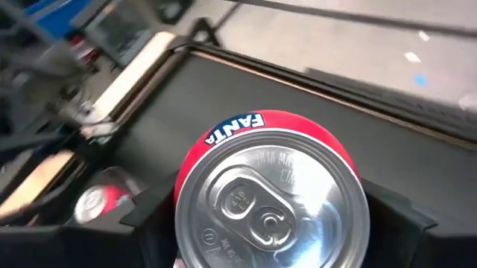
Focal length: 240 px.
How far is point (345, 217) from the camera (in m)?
0.066
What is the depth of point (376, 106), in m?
0.393
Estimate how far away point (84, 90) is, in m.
2.397
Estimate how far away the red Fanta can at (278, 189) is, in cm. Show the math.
Real span ≈ 5.8 cm
Endpoints: (175, 189), (363, 189)
Span in the image = 363 - 175 = 188 px
Distance from the camera = focal length * real span / span in the image = 240 * 5.8 / 188 = 7.4 cm
